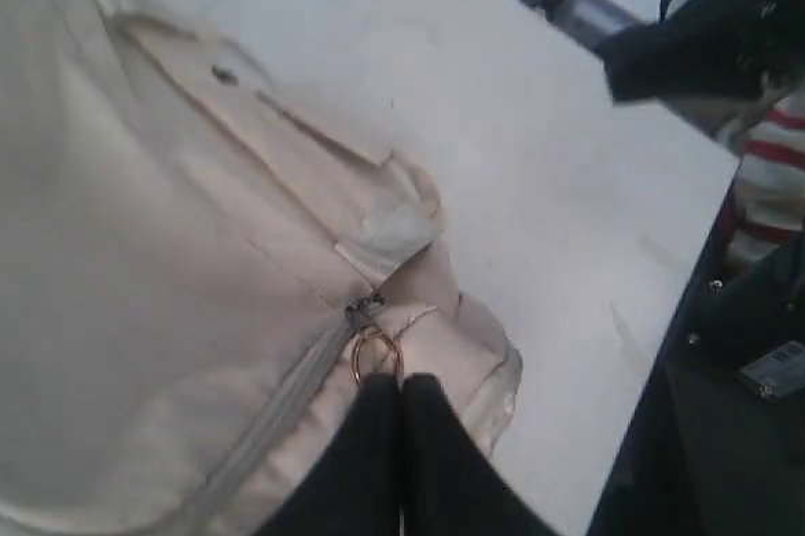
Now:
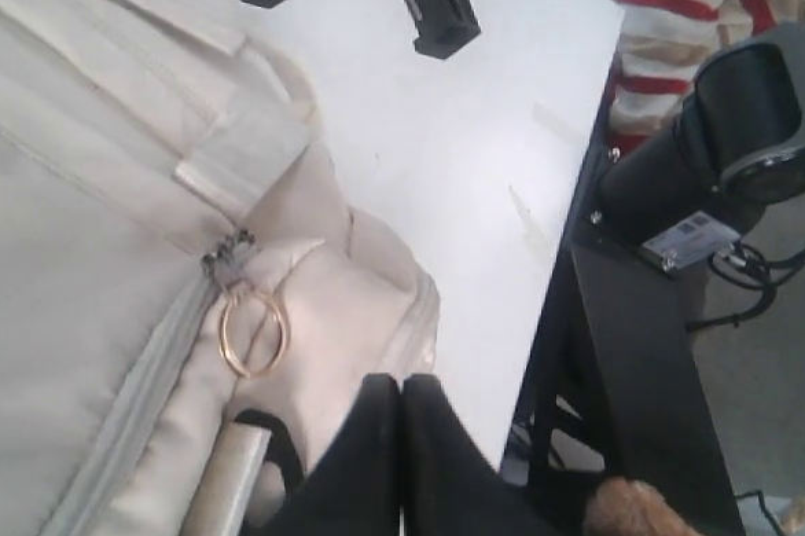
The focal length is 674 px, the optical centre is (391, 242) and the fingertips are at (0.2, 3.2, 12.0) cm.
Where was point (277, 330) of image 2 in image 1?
[394, 366]
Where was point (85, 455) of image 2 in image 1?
[257, 418]
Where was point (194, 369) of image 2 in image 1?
[332, 380]
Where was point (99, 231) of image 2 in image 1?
[276, 285]
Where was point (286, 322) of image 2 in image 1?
[401, 361]
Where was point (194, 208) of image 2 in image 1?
[345, 274]
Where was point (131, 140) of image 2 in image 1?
[304, 224]
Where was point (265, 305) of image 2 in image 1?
[387, 346]
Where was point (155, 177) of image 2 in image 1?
[320, 251]
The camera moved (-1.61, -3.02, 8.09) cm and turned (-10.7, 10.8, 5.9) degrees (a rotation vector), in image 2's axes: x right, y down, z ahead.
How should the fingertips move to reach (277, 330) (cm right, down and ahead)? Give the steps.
Same point in image 1: (394, 366)
Lens distortion: small
Without the rotation = (394, 366) rotated by (10.7, -10.8, -5.9) degrees = (273, 245)
Parallax in y = 245 − 330 = -85 px
Pixels from centre = 245 − 242 = 3 px
Depth = (focal length × move down − pixels from centre × move ahead) / parallax = (674 × (-3.02) − 3 × 8.09) / (-85) = (-2035.48 − 24.27) / (-85) = -2059.75 / (-85) = 24.2 cm
Right of the camera = (x − centre x) × depth / focal length = (277 − 391) × 24.2 / 674 = -4.1 cm
Down from the camera = (y − centre y) × depth / focal length = (330 − 242) × 24.2 / 674 = 3.2 cm
Offset = (right, down, depth) − fingertips = (-4.1, 3.2, 24.2) − (0.2, 3.2, 12.0) = (-4.3, 0.0, 12.2) cm
Between the fingers? no
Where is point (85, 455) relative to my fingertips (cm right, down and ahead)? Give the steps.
Same point in image 1: (257, 418)
Lens distortion: small
Without the rotation = (257, 418) rotated by (10.7, -10.8, -5.9) degrees = (138, 314)
Parallax in y = 314 − 455 = -141 px
Pixels from centre = 314 − 242 = 72 px
Depth = (focal length × move down − pixels from centre × move ahead) / parallax = (674 × (-3.02) − 72 × 8.09) / (-141) = (-2035.48 − 582.48) / (-141) = -2617.96 / (-141) = 18.6 cm
Right of the camera ≈ -8.3 cm
Down from the camera ≈ 5.8 cm
Offset = (right, down, depth) − fingertips = (-8.3, 5.8, 18.6) − (0.2, 3.2, 12.0) = (-8.5, 2.6, 6.6) cm
Between the fingers? no
